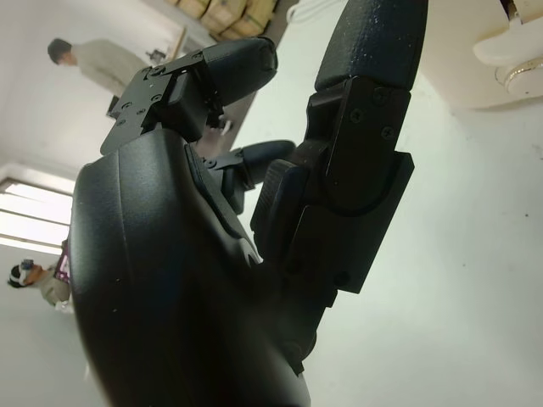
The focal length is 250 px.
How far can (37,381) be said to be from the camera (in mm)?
1043

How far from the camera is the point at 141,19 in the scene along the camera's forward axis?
69.09 inches

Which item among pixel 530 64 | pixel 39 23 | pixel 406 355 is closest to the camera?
pixel 530 64

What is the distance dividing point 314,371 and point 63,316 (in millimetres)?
1714

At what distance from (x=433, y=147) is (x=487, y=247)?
75 mm

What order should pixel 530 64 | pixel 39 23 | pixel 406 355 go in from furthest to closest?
pixel 39 23
pixel 406 355
pixel 530 64

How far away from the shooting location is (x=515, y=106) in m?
0.147

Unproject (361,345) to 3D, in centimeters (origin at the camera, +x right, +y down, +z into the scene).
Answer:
(6.8, 10.4, 17.6)

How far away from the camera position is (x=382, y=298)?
175 millimetres

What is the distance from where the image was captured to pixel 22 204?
2.004m

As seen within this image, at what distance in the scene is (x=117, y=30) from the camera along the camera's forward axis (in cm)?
175.4

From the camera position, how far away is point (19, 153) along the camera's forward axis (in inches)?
77.59

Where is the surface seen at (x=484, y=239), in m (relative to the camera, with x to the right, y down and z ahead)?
(0.125, 0.024, 0.142)

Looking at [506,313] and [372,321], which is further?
[372,321]

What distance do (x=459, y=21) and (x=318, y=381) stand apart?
0.238 m

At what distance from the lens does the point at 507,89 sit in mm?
121

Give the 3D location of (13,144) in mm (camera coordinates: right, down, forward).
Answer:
(-1957, -409, 1924)

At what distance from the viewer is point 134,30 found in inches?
70.10

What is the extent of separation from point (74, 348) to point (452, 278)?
66.51 inches

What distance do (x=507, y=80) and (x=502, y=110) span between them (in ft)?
0.149

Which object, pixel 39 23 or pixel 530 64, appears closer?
pixel 530 64

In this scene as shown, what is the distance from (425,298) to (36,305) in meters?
1.870
